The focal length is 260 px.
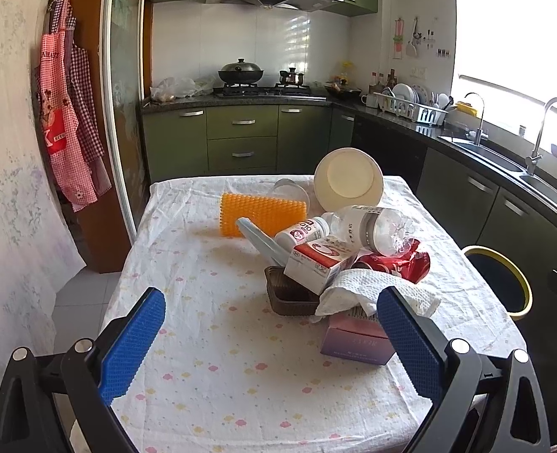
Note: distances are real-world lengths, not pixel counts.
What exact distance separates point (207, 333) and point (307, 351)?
11.3 centimetres

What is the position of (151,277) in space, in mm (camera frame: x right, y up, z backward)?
(-177, -73, -329)

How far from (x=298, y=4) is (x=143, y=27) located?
3.889 ft

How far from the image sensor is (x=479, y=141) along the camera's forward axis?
1.025 metres

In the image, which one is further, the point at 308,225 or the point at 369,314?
the point at 308,225

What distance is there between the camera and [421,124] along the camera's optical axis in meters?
1.219

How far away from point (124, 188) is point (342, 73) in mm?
2030

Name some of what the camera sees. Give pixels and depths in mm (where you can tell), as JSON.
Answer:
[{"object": "brown tray", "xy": [287, 298]}, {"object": "bench", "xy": [194, 363], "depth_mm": 234}, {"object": "pink box", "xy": [359, 340], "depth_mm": 225}]

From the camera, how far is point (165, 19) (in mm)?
1350

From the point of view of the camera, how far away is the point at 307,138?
1.715 metres

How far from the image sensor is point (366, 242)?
31.9cm

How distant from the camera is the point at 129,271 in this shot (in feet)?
1.087

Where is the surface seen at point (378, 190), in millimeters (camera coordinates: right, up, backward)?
(183, 64, -445)

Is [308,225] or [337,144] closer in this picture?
[308,225]

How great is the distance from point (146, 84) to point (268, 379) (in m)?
1.941

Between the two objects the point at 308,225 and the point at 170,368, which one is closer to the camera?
the point at 170,368

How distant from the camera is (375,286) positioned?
24.5 cm

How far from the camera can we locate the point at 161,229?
422 millimetres
